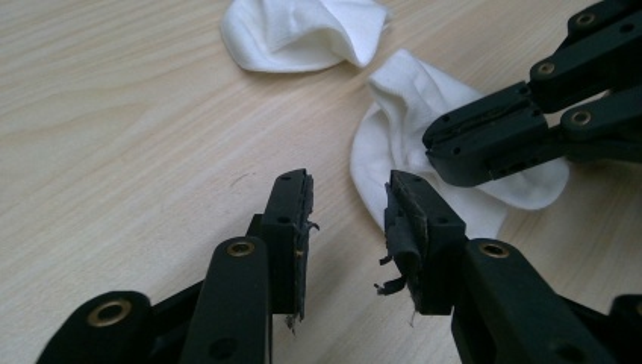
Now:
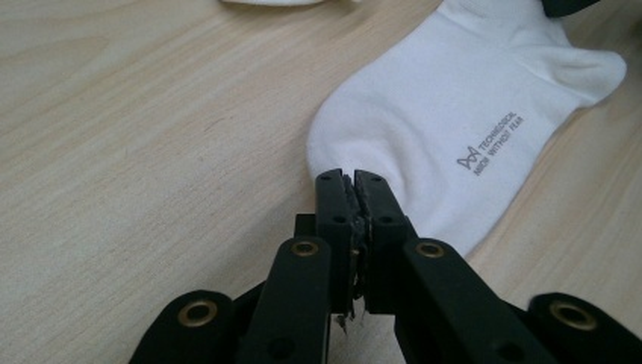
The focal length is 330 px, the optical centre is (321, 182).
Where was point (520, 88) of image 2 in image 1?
hidden
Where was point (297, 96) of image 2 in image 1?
[311, 152]
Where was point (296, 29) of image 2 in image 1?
[308, 91]
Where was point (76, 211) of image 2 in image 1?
[119, 262]
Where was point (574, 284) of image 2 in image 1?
hidden
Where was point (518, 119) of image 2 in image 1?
hidden
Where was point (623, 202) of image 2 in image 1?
[611, 245]
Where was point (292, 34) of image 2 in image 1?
[306, 96]
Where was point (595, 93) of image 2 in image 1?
hidden
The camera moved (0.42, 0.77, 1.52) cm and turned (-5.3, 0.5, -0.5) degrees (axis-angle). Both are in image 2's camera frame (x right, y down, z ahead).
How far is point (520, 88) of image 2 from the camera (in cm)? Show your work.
Match in image 1: hidden, so can't triangulate
Estimated depth ≈ 15.9 cm
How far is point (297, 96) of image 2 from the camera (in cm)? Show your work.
Match in image 1: (311, 152)
Lens distortion: small
Corrected for the turn = (311, 152) rotated by (5.3, -0.5, 0.5) degrees = (308, 121)
Parallax in y = 121 - 96 = 25 px
Pixels from centre = 121 - 182 = -61 px
Depth = (focal length × move down - pixels from centre × move ahead) / parallax = (330 × 0.77 - (-61) × 1.52) / 25 = (254.1 - (-92.72)) / 25 = 346.82 / 25 = 13.9 cm
